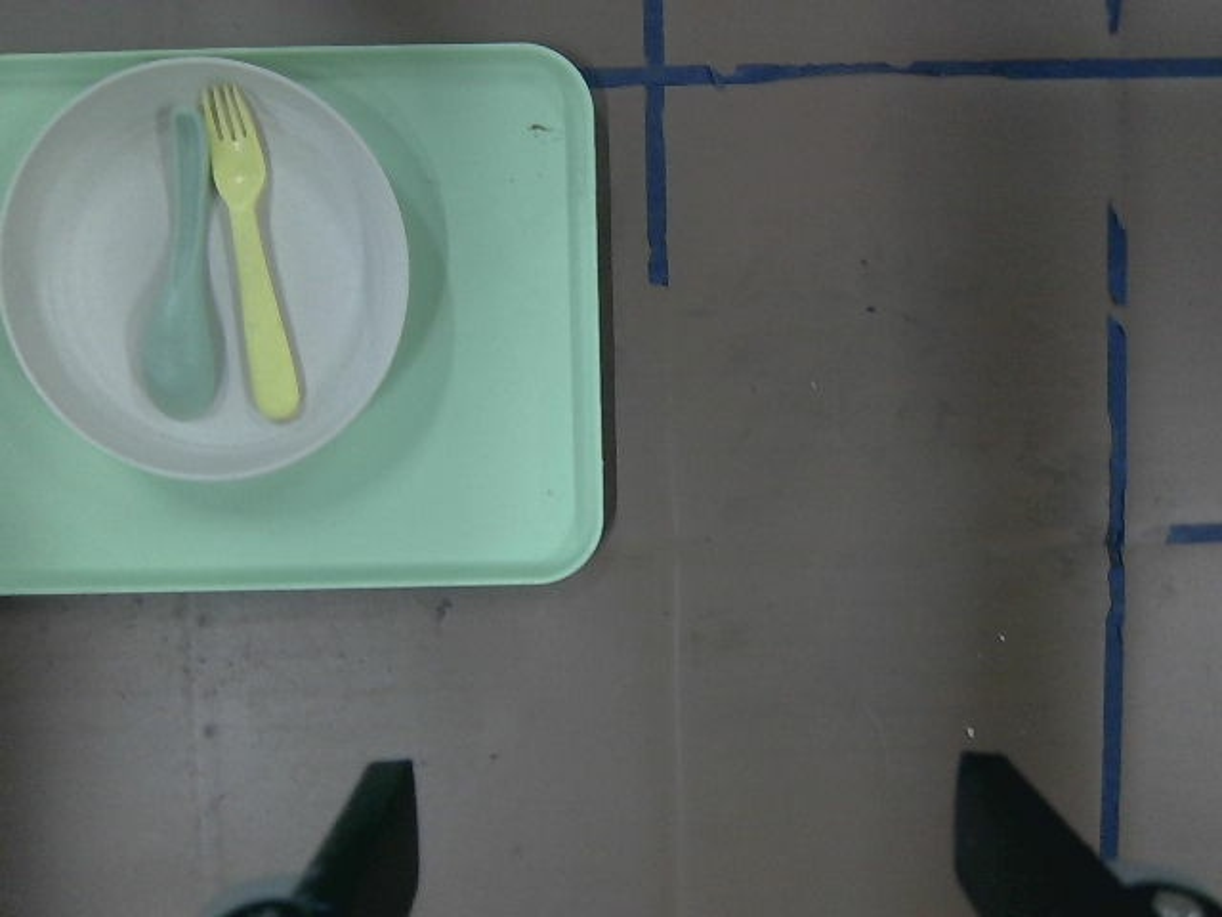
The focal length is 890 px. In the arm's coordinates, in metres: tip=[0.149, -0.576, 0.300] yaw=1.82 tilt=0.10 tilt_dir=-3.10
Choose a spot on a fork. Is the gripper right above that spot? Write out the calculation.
Fork: pixel (239, 163)
Going straight down, the gripper lands at: (632, 572)
Offset right in the picture ≈ -0.189 m
Offset up in the picture ≈ 0.209 m
Picture right, in the arm's axes = (cos(yaw), sin(yaw)) = (cos(1.82), sin(1.82)) = (-0.247, 0.969)
Picture up, in the arm's axes = (-sin(yaw), cos(yaw)) = (-0.969, -0.247)
Move = offset right × picture right + offset up × picture up = -0.189 × (-0.247, 0.969) + 0.209 × (-0.969, -0.247) = (-0.156, -0.235) m
Goal = tip + move = (0.149, -0.576) + (-0.156, -0.235) = (-0.007, -0.811) m
Length of the move = √((-0.156)² + (-0.235)²) = 0.282 m
Lined up (within 0.02 m)? 0.282 ≥ 0.02, so no
